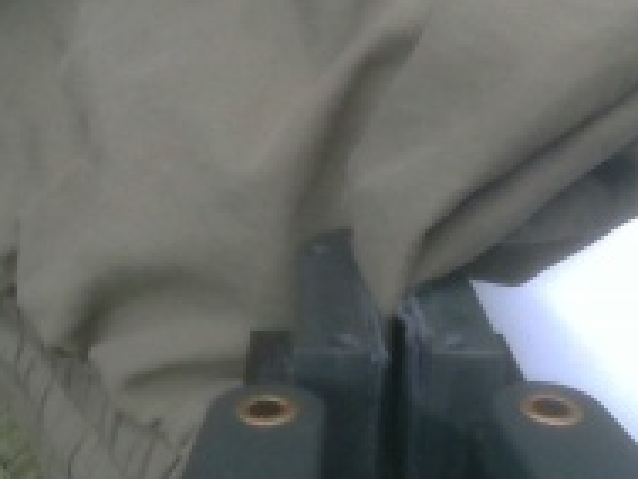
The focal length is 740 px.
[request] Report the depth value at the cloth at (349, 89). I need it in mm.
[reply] The z-distance from the camera to the cloth at (349, 89) is 115 mm.
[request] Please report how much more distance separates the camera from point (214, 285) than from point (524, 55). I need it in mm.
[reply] The depth gap between point (524, 55) and the farther point (214, 285) is 32 mm.
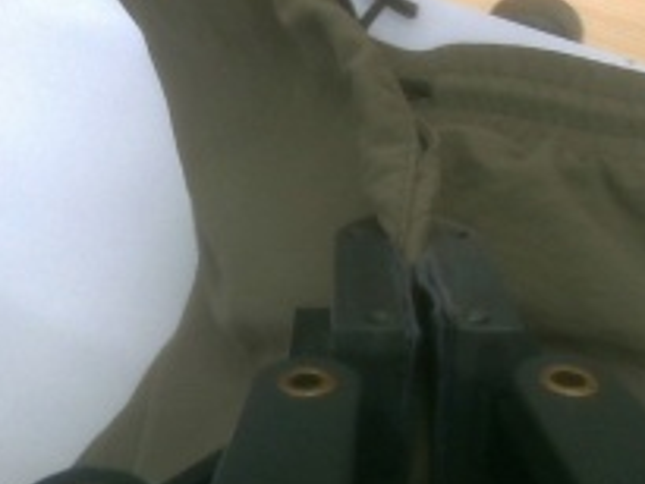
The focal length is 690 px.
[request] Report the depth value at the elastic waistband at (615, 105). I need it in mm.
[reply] The z-distance from the camera to the elastic waistband at (615, 105) is 299 mm.
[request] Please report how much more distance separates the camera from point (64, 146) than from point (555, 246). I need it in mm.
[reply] The depth gap between point (555, 246) and the farther point (64, 146) is 54 mm.
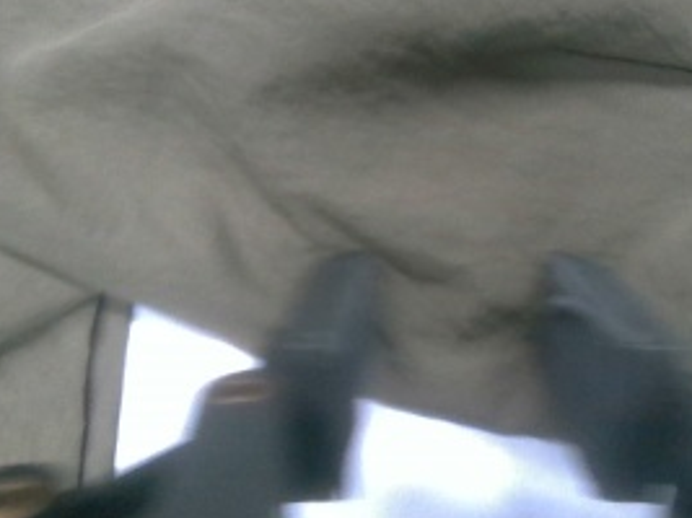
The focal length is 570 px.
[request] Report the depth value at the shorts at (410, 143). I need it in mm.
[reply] The z-distance from the camera to the shorts at (410, 143) is 106 mm.
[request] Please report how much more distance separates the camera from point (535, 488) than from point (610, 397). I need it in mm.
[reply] The depth gap between point (610, 397) and the farther point (535, 488) is 21 mm.
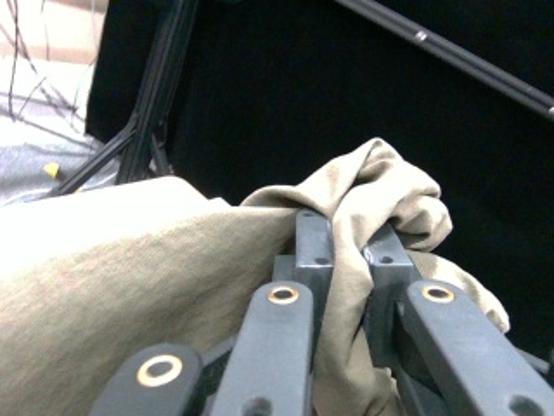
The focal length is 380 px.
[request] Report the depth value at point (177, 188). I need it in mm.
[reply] The z-distance from the camera to point (177, 188) is 634 mm.
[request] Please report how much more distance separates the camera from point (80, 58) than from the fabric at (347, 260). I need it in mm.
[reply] The depth gap between the fabric at (347, 260) and the farther point (80, 58) is 1494 mm.
